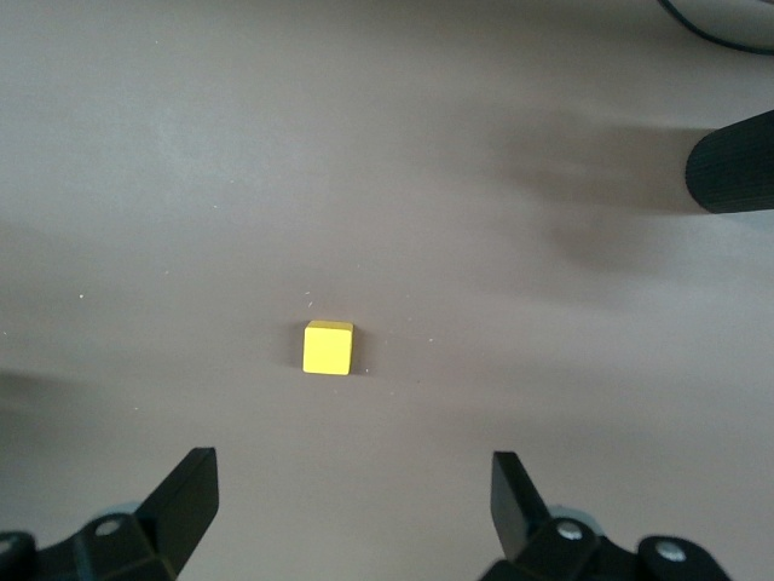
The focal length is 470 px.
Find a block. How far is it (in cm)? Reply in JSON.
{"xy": [327, 349], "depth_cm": 49.2}
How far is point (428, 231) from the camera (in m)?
0.534
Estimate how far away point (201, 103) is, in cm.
51.8
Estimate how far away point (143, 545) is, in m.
0.104
